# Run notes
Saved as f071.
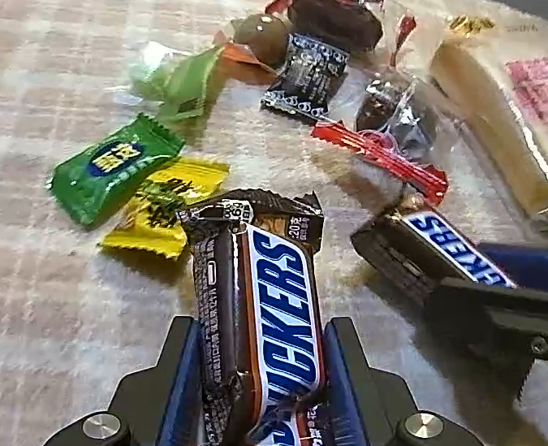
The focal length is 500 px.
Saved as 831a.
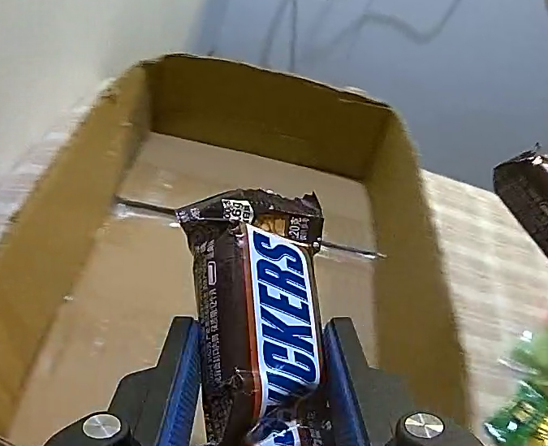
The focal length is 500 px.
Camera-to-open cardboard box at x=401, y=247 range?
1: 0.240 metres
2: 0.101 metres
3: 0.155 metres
1: 0.240 metres
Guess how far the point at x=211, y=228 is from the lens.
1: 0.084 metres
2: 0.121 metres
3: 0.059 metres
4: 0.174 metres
2: 0.121 metres
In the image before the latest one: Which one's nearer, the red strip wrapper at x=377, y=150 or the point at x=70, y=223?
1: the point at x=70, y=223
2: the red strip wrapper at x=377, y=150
1: the point at x=70, y=223
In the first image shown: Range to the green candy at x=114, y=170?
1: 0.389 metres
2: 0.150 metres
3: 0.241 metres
2: 0.150 metres
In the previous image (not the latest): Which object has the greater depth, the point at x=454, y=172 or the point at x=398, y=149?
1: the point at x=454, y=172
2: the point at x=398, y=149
1: the point at x=454, y=172
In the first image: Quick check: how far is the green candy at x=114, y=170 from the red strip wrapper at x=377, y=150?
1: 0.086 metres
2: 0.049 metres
1: 0.086 metres
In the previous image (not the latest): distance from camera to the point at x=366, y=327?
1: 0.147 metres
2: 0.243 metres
1: 0.147 metres
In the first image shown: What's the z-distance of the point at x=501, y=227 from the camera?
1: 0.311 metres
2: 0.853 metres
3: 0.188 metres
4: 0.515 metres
3: 0.188 metres
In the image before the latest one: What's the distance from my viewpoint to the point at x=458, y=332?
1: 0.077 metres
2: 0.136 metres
2: 0.136 metres
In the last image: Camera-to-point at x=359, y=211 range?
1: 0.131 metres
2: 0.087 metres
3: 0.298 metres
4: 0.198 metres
3: 0.298 metres
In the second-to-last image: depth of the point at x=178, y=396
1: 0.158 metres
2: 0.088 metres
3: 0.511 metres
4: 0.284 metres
2: 0.088 metres
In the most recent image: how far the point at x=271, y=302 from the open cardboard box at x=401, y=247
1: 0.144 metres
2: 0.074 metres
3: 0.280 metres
1: 0.144 metres
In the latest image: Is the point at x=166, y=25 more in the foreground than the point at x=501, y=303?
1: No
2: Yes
1: No
